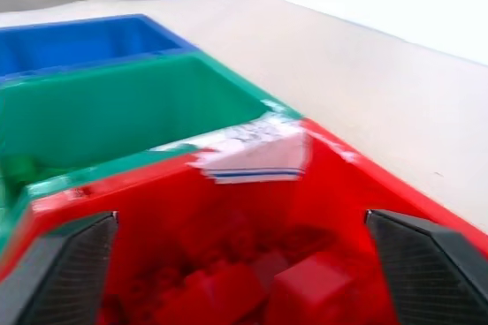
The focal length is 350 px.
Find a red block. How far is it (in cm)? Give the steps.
Pixel: (305, 309)
Edges: (269, 301), (338, 317)
Size in pixels = √((338 - 269)² + (317 - 301)²) = 71 px
Actual size ≈ 3.0 cm
Distance from the camera = focal length · actual size / size in pixels = 350 · 3.0 / 71 = 14.8 cm
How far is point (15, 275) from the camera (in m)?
0.064
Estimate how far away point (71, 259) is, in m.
0.071
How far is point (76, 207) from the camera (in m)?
0.136
